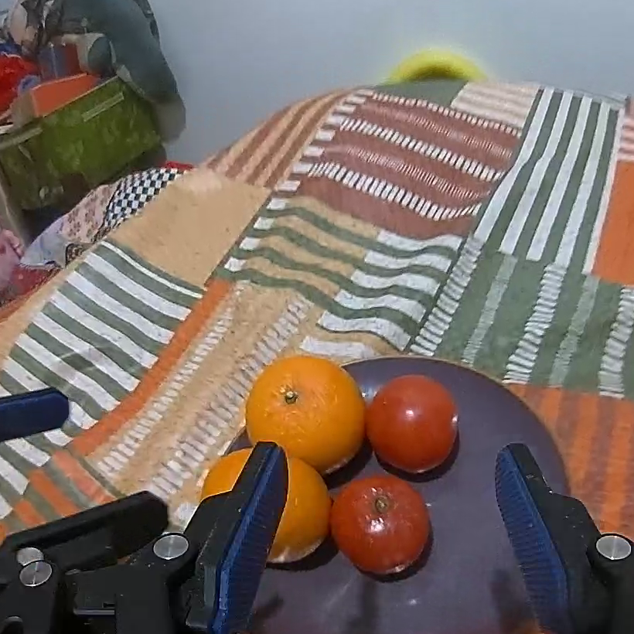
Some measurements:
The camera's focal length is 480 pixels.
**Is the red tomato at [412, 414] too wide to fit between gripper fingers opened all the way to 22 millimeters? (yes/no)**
yes

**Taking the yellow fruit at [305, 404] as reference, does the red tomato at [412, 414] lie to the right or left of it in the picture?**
right

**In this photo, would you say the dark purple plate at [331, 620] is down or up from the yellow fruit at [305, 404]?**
down

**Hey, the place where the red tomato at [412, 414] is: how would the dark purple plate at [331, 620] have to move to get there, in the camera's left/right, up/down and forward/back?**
39 millimeters to the right, 96 millimeters up and 37 millimeters forward

